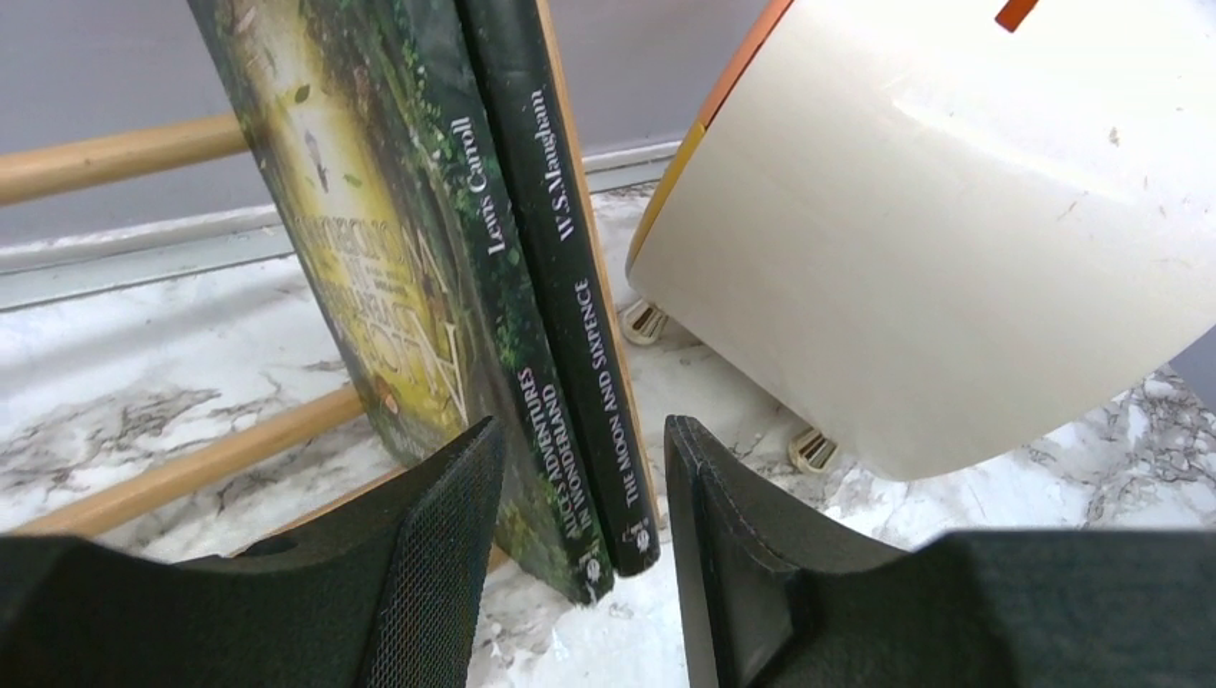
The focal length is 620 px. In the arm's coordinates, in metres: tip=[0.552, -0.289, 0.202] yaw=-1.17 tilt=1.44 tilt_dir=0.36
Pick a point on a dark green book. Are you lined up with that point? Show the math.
Dark green book: pixel (347, 79)
Where the gripper would land if it went straight down: (572, 446)
Gap right in the image ≈ -0.066 m
Gap up in the image ≈ 0.066 m
Image right, in the arm's axes = (cos(yaw), sin(yaw)) = (cos(-1.17), sin(-1.17)) = (0.390, -0.921)
Image up, in the arm's axes = (-sin(yaw), cos(yaw)) = (0.921, 0.390)
Move = gap right × image right + gap up × image up = -0.066 × (0.390, -0.921) + 0.066 × (0.921, 0.390) = (0.035, 0.087) m
Target = tip + move = (0.552, -0.289) + (0.035, 0.087) = (0.587, -0.202) m
Length of the move = √(0.035² + 0.087²) = 0.094 m
Lined up (within 0.02 m)? 0.094 ≥ 0.02, so no
